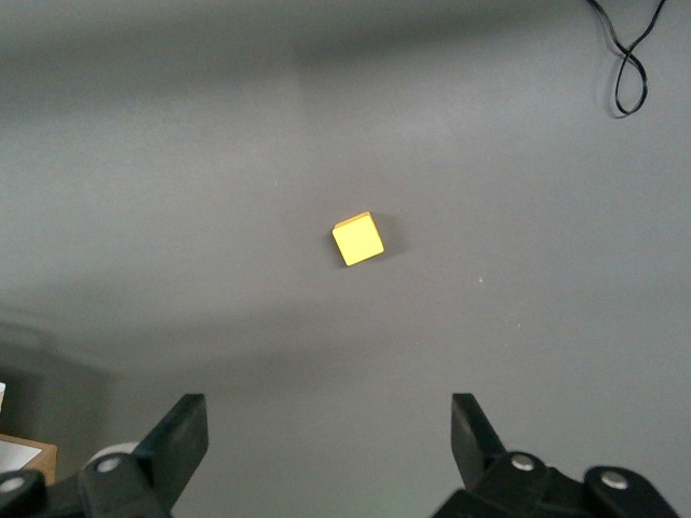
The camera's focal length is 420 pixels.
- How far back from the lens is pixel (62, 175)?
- Pixel (62, 175) sits about 572 mm away.
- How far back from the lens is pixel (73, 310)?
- Pixel (73, 310) sits about 612 mm away.
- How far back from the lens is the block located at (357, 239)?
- The block located at (357, 239) sits about 524 mm away.
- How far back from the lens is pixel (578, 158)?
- Pixel (578, 158) sits about 542 mm away.
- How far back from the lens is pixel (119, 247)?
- Pixel (119, 247) sits about 590 mm away.
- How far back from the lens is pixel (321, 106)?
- Pixel (321, 106) sits about 541 mm away.
